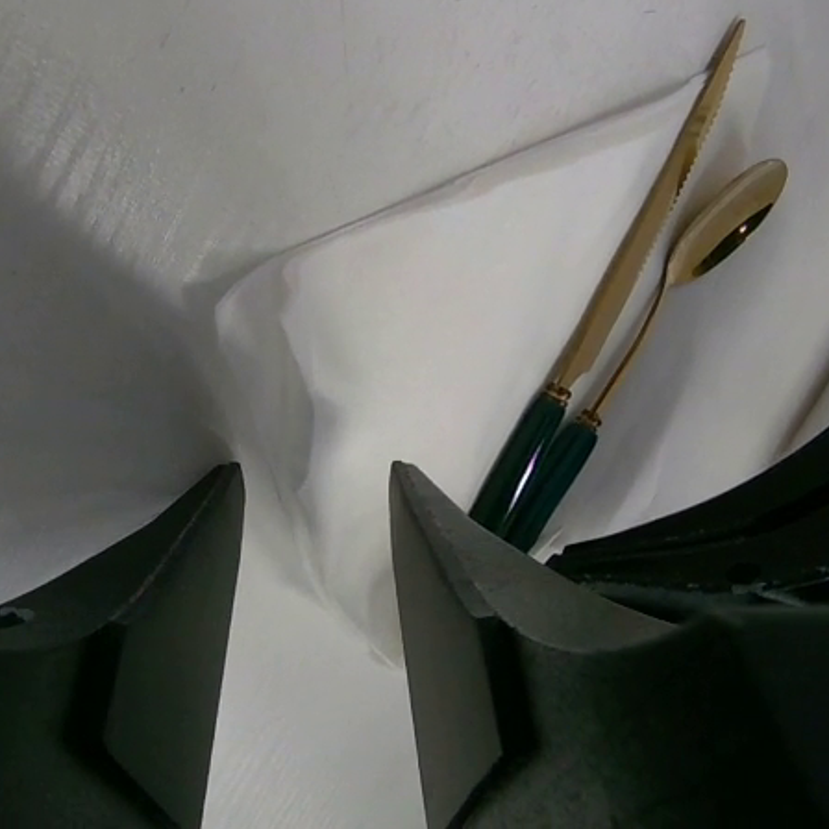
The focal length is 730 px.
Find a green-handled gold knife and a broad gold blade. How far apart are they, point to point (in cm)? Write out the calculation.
Green-handled gold knife: pixel (506, 482), depth ≈ 21.9 cm
Broad gold blade: pixel (617, 284), depth ≈ 21.2 cm
Difference across the image ≈ 6.7 cm
Depth difference = 21.9 − 21.2 = 0.7 cm
Distance = √(difference across the image² + depth difference²) = √(6.7² + 0.7²) = 6.7 cm
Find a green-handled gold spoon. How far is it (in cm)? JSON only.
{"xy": [731, 217], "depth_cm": 23.2}
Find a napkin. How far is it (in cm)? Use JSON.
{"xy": [398, 337], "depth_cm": 16.3}
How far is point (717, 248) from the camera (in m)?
0.237
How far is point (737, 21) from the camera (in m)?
0.196
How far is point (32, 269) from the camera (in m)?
0.104
